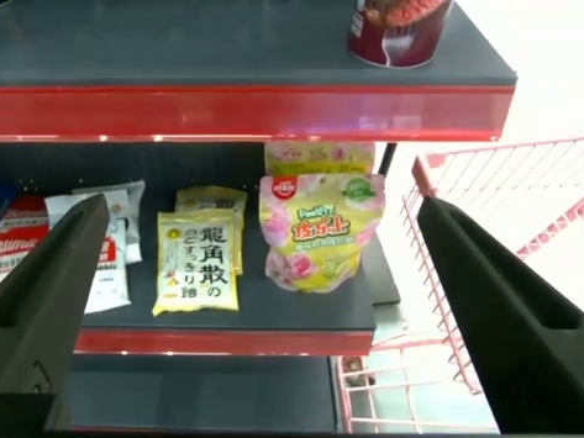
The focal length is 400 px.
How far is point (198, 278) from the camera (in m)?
0.67
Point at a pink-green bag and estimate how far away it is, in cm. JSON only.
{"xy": [321, 228], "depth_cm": 58.9}
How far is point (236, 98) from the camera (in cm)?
29.7
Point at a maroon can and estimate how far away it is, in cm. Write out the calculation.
Location: (399, 31)
Edges: (350, 33), (441, 33)
Size in the image = 441 - 350 = 91 px
Real size ≈ 6.5 cm
Distance from the camera = focal length × real size / size in the image = 400 × 6.5 / 91 = 28.6 cm
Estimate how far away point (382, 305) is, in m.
1.26
